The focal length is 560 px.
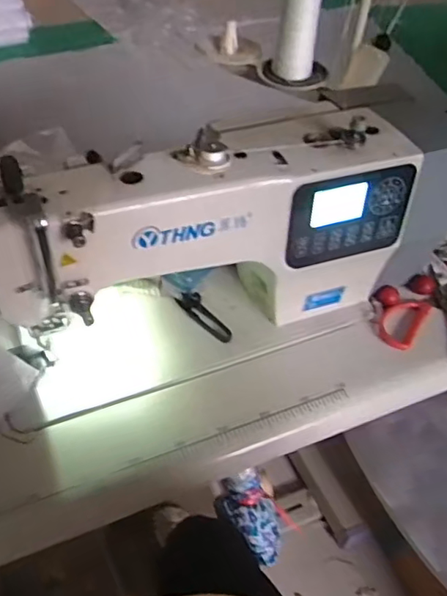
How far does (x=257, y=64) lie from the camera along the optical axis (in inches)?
40.44

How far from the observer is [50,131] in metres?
1.892

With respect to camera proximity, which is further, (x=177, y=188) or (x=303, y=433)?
(x=303, y=433)

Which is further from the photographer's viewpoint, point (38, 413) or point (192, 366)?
point (192, 366)

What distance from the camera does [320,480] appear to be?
4.286ft

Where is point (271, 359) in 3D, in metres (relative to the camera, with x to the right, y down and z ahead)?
(0.057, 0.073, 0.669)

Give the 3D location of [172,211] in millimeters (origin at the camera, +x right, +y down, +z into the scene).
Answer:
(-49, -82, 540)

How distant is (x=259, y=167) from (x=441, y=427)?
1.949 feet

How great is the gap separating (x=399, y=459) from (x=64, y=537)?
0.710m

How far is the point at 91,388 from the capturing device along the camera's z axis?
0.642 metres

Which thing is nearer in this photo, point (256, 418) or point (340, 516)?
point (256, 418)

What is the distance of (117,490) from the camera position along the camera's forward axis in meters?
0.566

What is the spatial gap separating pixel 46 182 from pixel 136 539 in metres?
0.883

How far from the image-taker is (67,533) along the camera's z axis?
54.5 cm

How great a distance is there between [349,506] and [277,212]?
900 mm

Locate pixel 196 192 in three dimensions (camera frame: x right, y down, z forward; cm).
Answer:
(-2.6, -10.2, 54.8)

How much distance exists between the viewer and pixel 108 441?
0.582m

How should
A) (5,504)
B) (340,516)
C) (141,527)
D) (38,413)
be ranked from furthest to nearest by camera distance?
(340,516)
(141,527)
(38,413)
(5,504)

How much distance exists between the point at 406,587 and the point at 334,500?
22.1 centimetres

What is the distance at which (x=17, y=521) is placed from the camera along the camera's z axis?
1.761 feet

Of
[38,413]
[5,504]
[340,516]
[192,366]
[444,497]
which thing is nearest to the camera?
[5,504]

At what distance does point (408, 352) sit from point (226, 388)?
0.244 meters

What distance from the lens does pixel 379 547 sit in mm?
1206
